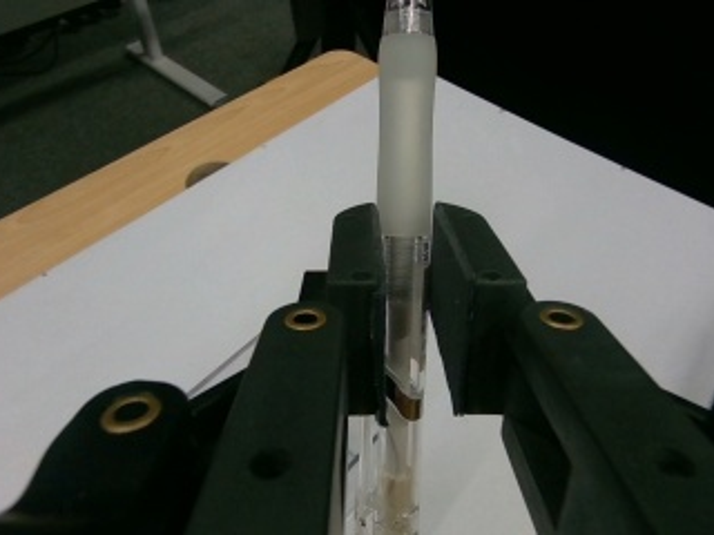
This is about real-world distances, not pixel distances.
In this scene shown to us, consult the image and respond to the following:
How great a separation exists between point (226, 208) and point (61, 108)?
1.52 m

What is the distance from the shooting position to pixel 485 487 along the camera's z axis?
0.857 ft

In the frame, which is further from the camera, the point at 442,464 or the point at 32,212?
the point at 32,212

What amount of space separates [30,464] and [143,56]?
1749 mm

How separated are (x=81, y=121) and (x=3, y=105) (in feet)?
0.95

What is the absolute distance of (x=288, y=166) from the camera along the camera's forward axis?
42.0cm

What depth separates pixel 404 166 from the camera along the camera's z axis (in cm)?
10.0

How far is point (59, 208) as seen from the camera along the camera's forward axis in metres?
0.41

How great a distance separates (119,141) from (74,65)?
519mm

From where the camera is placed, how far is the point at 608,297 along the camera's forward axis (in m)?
0.34

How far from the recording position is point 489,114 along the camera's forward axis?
18.47 inches

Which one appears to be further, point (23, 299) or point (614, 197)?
point (614, 197)

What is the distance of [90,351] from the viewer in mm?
310

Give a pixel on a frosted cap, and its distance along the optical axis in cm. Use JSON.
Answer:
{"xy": [404, 143], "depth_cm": 10.1}

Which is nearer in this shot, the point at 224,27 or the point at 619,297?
the point at 619,297

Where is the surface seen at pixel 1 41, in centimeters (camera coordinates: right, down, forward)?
(-126.7, -80.8, 175.0)

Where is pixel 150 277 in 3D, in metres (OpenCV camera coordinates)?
(-0.146, 0.007, 0.347)

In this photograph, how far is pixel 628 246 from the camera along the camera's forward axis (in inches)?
14.39
